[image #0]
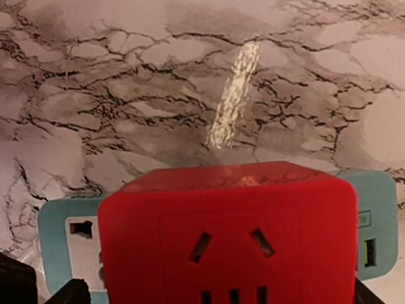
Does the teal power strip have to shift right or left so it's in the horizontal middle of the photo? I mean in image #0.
left

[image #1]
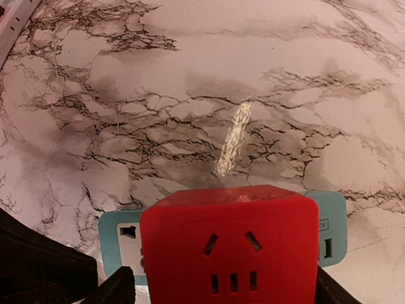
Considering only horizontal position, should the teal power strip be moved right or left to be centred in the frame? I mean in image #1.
left

